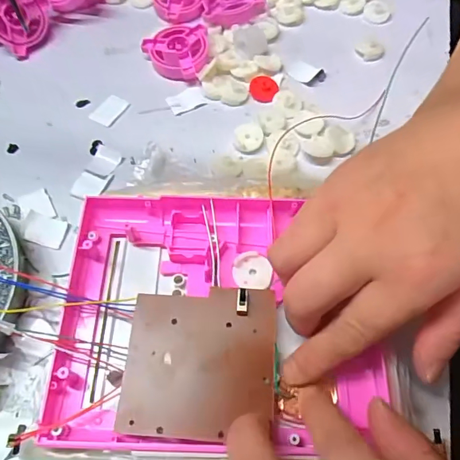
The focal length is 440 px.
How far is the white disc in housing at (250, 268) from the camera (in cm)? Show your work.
Edge pixels: (231, 270), (273, 270)
Physical size ~ 2.4 cm
Size in the image = 273 - 231 = 42 px
Distance from the camera = focal length * physical size / size in the image = 440 * 2.4 / 42 = 25.1 cm
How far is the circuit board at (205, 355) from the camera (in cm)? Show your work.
Edge pixels: (124, 367), (273, 367)
Physical size ~ 7.3 cm
Size in the image = 273 - 124 = 149 px
Distance from the camera = focal length * physical size / size in the image = 440 * 7.3 / 149 = 21.6 cm
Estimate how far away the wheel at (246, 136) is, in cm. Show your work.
Edge pixels: (248, 123), (248, 154)
Physical size ~ 2.3 cm
Size in the image = 154 - 123 = 31 px
Distance from the camera = focal length * physical size / size in the image = 440 * 2.3 / 31 = 32.6 cm
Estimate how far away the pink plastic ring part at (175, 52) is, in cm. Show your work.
Edge pixels: (141, 48), (209, 49)
Physical size ~ 5.7 cm
Size in the image = sqrt((209 - 141)**2 + (49 - 48)**2) = 68 px
Distance from the camera = focal length * physical size / size in the image = 440 * 5.7 / 68 = 36.9 cm
